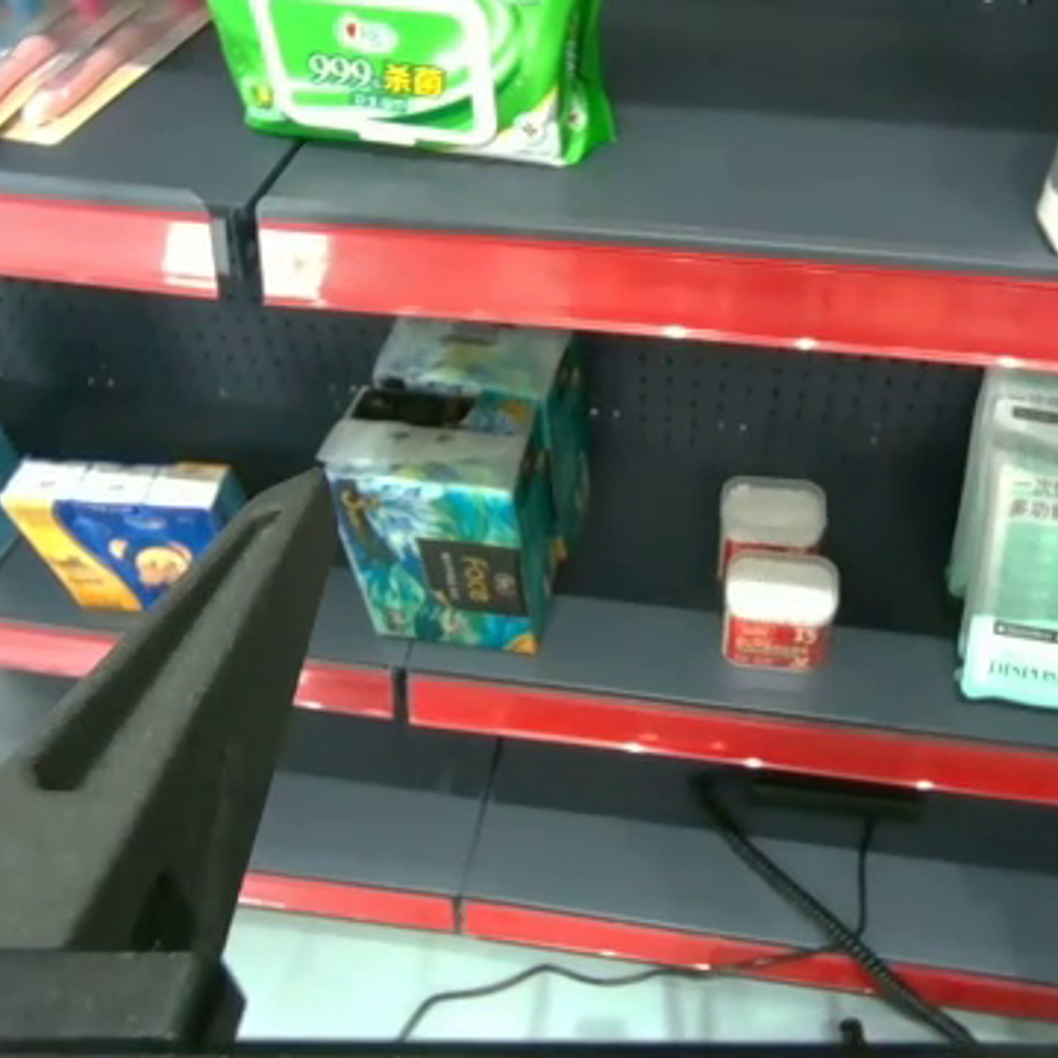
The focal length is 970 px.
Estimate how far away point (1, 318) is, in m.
0.881
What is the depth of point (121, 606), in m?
0.748
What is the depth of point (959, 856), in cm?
102.4
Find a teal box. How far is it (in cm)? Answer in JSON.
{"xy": [433, 459], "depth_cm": 62.1}
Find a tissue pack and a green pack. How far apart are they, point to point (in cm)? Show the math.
Tissue pack: at (119, 524), depth ≈ 67.6 cm
Green pack: at (439, 74), depth ≈ 44.5 cm
Offset in the image plane ≈ 34.2 cm
Depth offset = 67.6 - 44.5 = 23.1 cm
Distance = √(offset in the image plane² + depth offset²) = √(34.2² + 23.1²) = 41.3 cm
